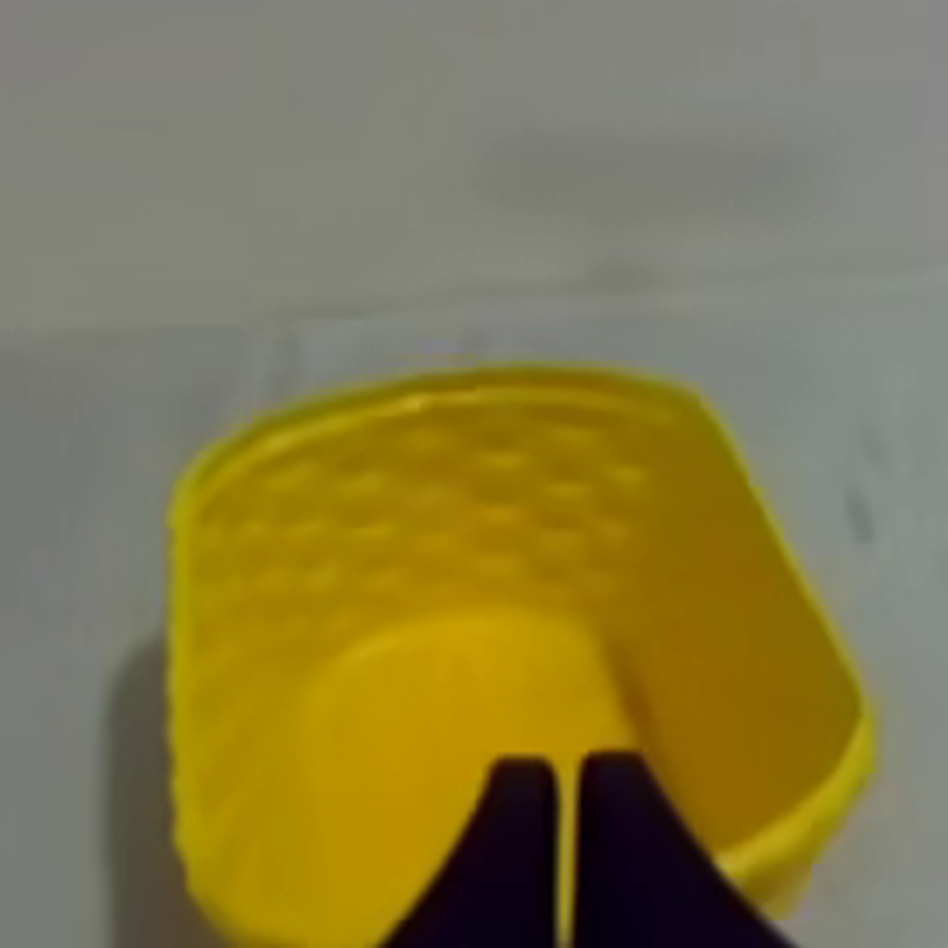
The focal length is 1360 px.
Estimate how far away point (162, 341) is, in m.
0.720
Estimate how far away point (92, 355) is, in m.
0.716
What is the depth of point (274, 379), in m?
0.688
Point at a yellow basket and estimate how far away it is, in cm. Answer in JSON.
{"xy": [487, 578], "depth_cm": 54.0}
